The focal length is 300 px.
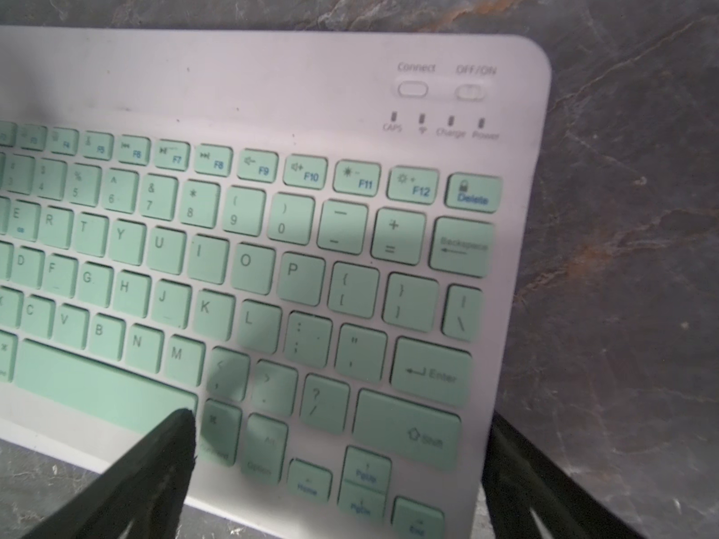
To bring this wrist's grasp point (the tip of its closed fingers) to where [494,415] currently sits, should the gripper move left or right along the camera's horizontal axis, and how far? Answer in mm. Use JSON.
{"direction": "right", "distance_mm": 48}

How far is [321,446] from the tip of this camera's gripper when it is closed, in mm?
8

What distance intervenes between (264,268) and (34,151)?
11.3cm

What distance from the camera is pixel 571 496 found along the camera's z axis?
0.070 meters

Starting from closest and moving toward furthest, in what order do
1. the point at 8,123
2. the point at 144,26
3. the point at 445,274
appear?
1. the point at 445,274
2. the point at 8,123
3. the point at 144,26

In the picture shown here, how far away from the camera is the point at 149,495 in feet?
0.240

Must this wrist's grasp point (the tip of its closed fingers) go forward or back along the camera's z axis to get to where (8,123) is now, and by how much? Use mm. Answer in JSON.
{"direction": "forward", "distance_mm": 19}

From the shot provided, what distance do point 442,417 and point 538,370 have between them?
0.146 feet

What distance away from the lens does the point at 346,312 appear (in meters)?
0.097

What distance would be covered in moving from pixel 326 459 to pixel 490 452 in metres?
0.049

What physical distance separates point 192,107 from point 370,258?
0.083m

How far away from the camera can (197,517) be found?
0.135m

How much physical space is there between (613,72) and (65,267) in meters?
0.210

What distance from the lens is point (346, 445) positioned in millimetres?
97

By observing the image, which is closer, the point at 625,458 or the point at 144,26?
the point at 625,458

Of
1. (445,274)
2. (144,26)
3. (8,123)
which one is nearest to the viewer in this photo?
(445,274)

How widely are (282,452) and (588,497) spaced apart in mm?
81

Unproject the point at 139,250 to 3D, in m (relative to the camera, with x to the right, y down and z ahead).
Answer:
(-0.082, -0.007, 0.106)

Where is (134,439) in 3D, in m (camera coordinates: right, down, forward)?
(-0.085, 0.060, 0.109)

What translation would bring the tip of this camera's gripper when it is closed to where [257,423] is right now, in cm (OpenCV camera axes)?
(-2.7, 0.1, 0.5)

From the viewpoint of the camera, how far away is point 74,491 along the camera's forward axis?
0.147m

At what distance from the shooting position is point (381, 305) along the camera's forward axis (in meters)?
0.095

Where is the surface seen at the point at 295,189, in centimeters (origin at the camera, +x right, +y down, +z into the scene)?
(-2.2, -2.5, 9.9)

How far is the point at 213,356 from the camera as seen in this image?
0.103 meters

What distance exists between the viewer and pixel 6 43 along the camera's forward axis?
116mm

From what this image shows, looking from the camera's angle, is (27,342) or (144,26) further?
(144,26)
